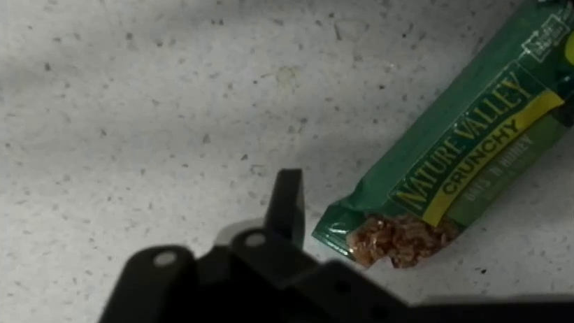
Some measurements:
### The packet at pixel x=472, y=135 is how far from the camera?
Approx. 0.169 meters.

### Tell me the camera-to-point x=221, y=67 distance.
Approx. 0.182 meters.

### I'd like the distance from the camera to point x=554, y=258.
Approx. 0.233 meters.

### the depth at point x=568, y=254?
Approx. 0.232 meters.

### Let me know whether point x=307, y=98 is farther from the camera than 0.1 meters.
Yep.

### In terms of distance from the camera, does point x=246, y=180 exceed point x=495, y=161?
Yep.

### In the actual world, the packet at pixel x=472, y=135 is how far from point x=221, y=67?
Approx. 0.091 meters.

